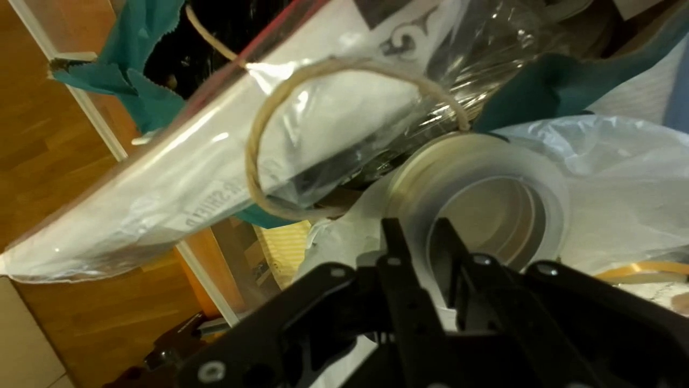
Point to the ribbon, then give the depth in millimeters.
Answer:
(484, 156), 163 millimeters

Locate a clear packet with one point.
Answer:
(345,118)

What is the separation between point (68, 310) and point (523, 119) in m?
2.285

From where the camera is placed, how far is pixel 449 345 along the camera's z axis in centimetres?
8.2

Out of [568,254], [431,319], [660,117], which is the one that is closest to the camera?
[431,319]

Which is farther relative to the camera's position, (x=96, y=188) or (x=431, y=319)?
(x=96, y=188)

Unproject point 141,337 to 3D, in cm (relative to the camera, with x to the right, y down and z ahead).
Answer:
(-95.7, 65.5, 183.9)

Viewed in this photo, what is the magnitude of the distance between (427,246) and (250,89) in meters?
0.099

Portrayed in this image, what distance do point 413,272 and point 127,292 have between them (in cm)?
197.8

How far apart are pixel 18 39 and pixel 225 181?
1918 millimetres

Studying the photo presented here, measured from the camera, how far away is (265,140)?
119 mm

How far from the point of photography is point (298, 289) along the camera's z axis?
0.111 m

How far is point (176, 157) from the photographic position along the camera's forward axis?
4.70 inches

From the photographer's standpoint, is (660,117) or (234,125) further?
(660,117)

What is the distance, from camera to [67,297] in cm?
186.9

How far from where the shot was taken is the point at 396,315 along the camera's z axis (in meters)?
0.093

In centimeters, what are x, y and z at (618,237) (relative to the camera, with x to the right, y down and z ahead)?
(14.8, 2.2, 21.5)

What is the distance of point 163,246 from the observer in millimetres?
147

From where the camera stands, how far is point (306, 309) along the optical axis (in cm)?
10.2
